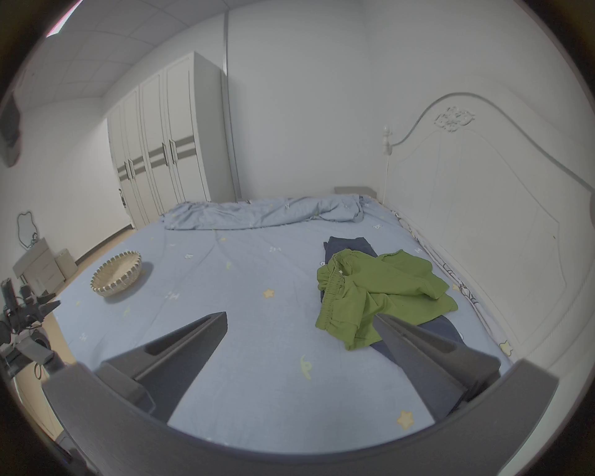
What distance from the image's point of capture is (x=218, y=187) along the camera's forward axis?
1.532 metres

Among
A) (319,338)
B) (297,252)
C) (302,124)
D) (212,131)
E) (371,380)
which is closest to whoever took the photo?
(371,380)

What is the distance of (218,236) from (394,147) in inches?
47.99

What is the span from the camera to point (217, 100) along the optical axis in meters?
1.253

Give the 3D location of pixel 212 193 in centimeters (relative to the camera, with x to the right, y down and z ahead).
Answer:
(-82.4, -43.7, 142.2)

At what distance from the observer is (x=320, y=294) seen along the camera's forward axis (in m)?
0.440

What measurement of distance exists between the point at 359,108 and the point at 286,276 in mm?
1801

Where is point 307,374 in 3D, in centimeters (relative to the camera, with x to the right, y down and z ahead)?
(2.0, 26.2, 25.3)

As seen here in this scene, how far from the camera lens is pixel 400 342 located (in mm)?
61

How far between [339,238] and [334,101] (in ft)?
5.045

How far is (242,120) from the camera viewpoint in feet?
4.845

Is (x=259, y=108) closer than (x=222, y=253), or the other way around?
(x=222, y=253)

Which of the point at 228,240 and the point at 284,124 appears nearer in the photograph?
the point at 228,240

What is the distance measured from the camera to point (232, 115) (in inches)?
56.98

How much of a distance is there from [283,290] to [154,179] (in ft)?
6.343

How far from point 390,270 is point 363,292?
0.472 ft

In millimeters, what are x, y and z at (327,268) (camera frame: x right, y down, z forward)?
(86, 85, 445)

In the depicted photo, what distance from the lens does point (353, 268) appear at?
1.426ft

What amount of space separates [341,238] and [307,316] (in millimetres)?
416

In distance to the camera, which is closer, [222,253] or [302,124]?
[222,253]

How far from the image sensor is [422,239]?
24.93 inches

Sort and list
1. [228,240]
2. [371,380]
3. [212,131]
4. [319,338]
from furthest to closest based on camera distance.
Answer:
[212,131]
[228,240]
[319,338]
[371,380]

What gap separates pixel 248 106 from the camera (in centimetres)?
140.2
